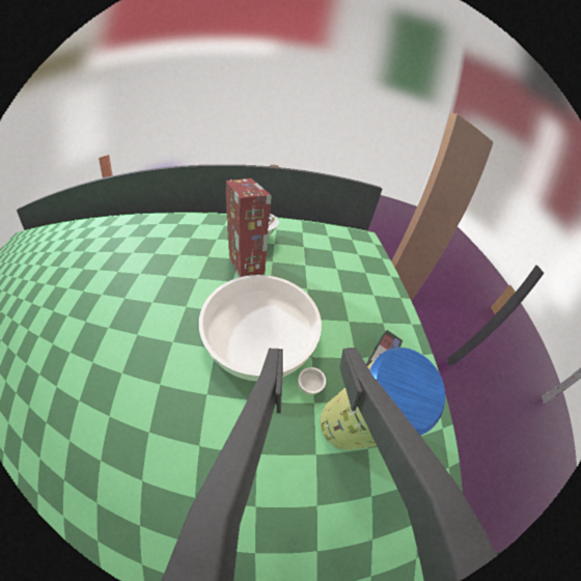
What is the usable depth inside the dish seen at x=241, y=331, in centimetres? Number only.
2.5
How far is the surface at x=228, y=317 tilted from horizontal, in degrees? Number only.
0
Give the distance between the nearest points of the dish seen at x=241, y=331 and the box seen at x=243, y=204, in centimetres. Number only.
1.2
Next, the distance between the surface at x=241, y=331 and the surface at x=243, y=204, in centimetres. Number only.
15.6
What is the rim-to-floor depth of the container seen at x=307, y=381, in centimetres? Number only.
1.1
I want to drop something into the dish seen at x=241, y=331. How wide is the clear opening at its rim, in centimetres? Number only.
14.0
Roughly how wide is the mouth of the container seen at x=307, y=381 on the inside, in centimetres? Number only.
2.7
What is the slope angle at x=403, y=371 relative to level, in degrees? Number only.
0
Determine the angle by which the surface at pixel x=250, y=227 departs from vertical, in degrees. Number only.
0
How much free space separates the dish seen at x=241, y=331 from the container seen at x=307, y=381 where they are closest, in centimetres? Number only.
0.6
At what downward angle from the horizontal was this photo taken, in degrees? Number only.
45
